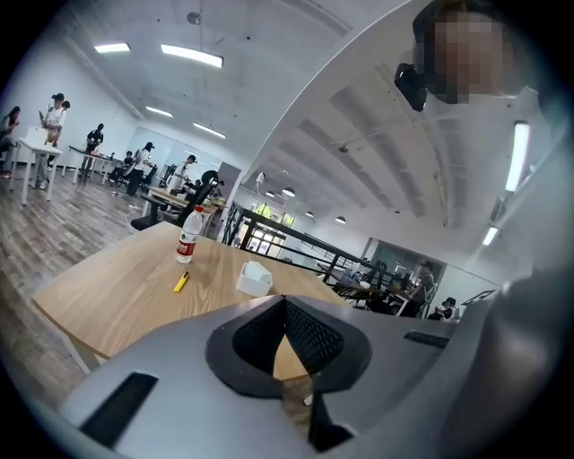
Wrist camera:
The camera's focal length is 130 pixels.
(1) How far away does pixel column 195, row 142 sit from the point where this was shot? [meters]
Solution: Approx. 4.11 m.
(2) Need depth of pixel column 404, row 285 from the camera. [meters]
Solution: Approx. 3.42 m.
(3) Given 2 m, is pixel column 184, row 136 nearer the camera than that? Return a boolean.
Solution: False
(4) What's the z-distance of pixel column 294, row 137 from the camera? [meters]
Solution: Approx. 3.50 m.
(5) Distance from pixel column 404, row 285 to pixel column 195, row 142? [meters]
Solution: Approx. 9.08 m.
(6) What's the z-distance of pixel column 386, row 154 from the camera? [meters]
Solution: Approx. 2.54 m.
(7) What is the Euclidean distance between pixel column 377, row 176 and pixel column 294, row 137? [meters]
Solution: Approx. 2.75 m.
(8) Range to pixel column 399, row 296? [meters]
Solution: Approx. 2.05 m.
